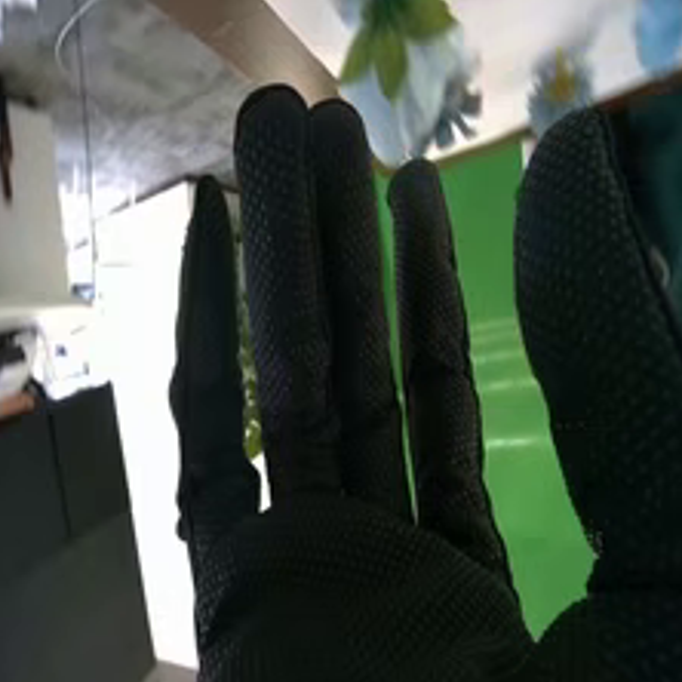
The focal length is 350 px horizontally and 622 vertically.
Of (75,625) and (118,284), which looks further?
(118,284)

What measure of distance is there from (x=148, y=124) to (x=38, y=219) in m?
0.621

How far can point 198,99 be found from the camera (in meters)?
1.918

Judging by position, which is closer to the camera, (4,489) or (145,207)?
(4,489)

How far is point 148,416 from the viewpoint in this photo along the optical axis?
296.1cm

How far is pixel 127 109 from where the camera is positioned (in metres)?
1.911

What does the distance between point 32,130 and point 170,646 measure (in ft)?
8.171

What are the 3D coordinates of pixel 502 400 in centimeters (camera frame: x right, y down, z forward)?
(55.2, 11.5, 118.0)

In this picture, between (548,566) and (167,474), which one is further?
(167,474)

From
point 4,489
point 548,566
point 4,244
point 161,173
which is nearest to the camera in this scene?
point 4,489

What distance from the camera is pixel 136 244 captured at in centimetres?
288.6

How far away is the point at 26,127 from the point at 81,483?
1.673m

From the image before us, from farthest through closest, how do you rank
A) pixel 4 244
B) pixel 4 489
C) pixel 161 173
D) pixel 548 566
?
pixel 161 173 > pixel 4 244 > pixel 548 566 > pixel 4 489

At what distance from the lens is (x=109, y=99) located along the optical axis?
1819 millimetres

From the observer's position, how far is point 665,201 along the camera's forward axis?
1.893ft

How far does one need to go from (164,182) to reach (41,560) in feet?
7.953

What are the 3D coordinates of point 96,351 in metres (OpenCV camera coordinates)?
(-2.177, 0.054, 3.088)

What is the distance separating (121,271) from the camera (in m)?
2.949

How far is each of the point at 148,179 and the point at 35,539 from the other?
2.359 m

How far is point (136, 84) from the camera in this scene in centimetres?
175.2

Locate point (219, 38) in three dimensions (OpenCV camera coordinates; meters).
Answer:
(-0.052, -0.073, 0.147)

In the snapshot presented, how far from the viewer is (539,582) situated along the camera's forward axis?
1.205m

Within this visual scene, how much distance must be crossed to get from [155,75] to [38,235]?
0.731 meters
